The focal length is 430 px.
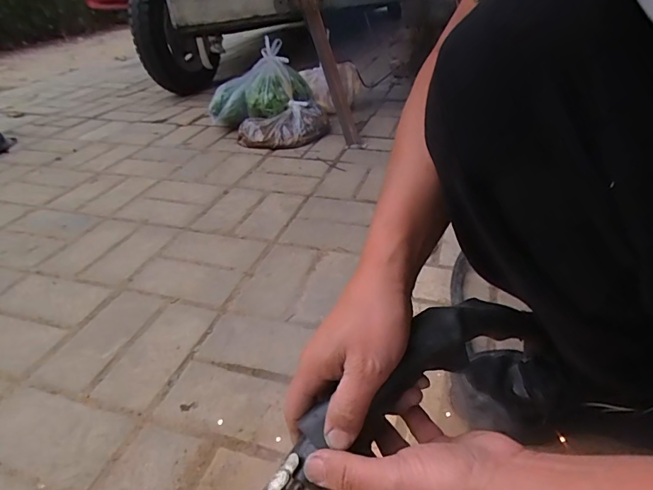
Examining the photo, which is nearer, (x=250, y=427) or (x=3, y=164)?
(x=250, y=427)

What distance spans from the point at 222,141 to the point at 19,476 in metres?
0.96

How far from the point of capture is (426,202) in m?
0.33

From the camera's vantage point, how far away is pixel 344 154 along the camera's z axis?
1.17 metres

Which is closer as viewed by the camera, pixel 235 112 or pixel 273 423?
pixel 273 423

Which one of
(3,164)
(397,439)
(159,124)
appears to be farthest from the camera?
(159,124)

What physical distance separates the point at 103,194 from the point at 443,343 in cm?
98.5

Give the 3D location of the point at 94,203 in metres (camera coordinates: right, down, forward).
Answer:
(-0.539, -0.096, 1.004)

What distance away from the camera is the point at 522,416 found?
452mm

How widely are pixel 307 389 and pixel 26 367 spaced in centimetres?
52.0

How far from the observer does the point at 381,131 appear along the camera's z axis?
4.291 ft

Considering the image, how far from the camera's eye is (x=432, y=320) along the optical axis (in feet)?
1.07

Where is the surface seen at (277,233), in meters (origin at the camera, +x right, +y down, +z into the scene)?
(-0.098, -0.023, 0.865)

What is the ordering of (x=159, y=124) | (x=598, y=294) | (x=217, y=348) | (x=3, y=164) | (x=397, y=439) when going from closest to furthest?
(x=598, y=294), (x=397, y=439), (x=217, y=348), (x=3, y=164), (x=159, y=124)

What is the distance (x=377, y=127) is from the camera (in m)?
1.34

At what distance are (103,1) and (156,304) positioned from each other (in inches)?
63.07

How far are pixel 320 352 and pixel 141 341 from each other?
0.45 meters

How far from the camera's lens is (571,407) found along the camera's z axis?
0.44 m

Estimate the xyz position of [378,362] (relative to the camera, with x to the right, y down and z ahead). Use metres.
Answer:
(0.032, 0.073, 0.267)

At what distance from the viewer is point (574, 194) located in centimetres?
23.9

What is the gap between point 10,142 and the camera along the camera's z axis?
1.30 m

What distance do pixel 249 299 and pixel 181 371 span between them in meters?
0.16

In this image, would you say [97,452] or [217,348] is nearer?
[97,452]
